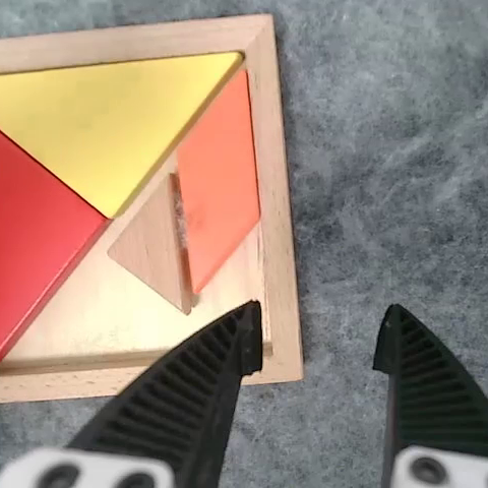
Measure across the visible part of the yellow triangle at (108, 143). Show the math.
Actual size ≈ 5.1 cm
Edges: (100, 64), (116, 216)
Size in pixels = √((116 - 100)² + (216 - 64)²) = 153 px
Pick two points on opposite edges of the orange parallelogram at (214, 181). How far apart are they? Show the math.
Actual size ≈ 2.7 cm
Edges: (180, 185), (257, 177)
Size in pixels = √((257 - 180)² + (185 - 177)²) = 77 px
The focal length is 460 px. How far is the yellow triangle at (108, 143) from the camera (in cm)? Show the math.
Distance = focal length · actual size / size in pixels = 460 · 5.1 / 153 = 15.3 cm
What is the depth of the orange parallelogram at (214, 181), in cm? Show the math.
Distance = focal length · actual size / size in pixels = 460 · 2.7 / 77 = 16.1 cm
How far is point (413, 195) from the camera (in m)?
0.164
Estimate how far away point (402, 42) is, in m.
0.158
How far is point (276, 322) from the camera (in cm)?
16.4
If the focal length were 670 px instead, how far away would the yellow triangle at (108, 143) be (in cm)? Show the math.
Distance = focal length · actual size / size in pixels = 670 · 5.1 / 153 = 22.3 cm
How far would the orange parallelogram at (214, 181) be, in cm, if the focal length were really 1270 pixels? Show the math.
Distance = focal length · actual size / size in pixels = 1270 · 2.7 / 77 = 44.5 cm
